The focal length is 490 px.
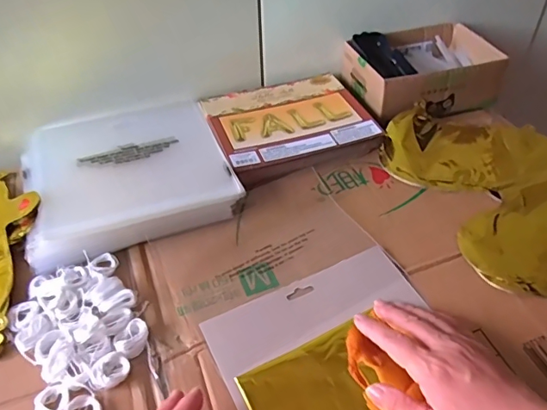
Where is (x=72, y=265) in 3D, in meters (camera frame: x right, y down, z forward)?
(-0.197, 0.059, 0.480)

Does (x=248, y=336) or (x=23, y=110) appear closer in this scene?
(x=248, y=336)

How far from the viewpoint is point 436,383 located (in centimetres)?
34.6

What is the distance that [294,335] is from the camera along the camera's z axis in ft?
1.409

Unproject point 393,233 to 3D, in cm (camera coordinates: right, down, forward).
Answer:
(12.6, 3.0, 51.4)

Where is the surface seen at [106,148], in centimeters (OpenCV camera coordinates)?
(-20.4, -6.9, 59.9)

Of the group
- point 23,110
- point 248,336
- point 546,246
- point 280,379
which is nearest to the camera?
point 280,379

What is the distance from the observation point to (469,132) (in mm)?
642

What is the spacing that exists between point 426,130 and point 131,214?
39.0 centimetres

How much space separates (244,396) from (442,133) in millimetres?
434

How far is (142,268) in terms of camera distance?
1.614 feet

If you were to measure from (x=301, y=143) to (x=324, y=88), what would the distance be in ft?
0.431

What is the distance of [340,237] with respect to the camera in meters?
0.509

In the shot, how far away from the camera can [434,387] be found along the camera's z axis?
1.135 feet

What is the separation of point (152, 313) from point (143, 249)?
0.087 meters

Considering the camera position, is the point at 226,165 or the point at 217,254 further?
the point at 226,165

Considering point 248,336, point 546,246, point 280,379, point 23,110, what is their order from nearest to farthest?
1. point 280,379
2. point 248,336
3. point 546,246
4. point 23,110

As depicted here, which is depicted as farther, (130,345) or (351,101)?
(351,101)

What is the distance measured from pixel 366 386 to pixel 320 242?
0.158 m

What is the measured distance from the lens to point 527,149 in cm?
61.5

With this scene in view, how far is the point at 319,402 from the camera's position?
1.245 ft

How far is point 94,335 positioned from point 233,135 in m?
0.291

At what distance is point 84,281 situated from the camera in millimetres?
470
